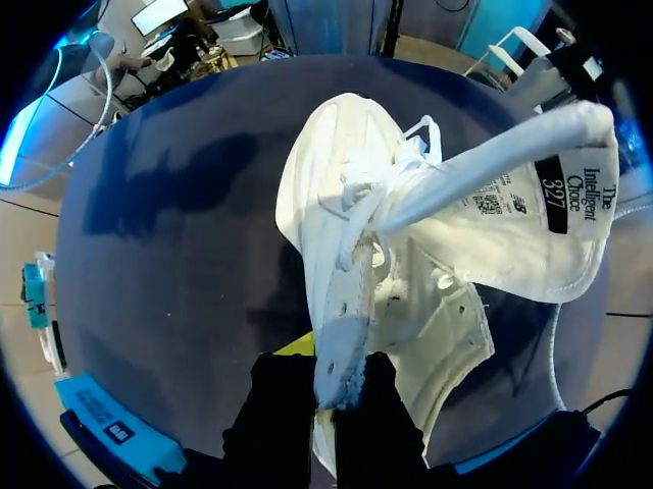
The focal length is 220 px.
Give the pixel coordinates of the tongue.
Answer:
(510, 193)

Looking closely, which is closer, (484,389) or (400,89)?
(484,389)

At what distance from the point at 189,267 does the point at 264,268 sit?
0.315 ft

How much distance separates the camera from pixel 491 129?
206 millimetres

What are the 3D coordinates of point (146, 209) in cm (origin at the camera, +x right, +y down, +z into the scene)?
(-25.4, -5.7, 22.6)

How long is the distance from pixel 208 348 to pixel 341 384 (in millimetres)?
204

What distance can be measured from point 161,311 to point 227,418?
0.160 meters

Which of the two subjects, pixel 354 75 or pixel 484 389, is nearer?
pixel 484 389

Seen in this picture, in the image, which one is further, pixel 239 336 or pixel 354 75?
pixel 354 75

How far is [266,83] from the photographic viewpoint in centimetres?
23.4

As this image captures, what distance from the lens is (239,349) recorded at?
0.198m

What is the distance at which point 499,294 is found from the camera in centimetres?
18.5

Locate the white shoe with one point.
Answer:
(343, 193)

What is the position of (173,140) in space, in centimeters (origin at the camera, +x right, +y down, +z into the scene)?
(-22.8, -16.6, 23.6)

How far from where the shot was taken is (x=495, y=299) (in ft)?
0.607

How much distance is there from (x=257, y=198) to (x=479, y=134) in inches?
11.76

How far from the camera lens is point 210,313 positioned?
20.4 centimetres

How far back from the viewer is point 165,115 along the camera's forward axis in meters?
0.246

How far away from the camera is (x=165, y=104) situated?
0.824 ft
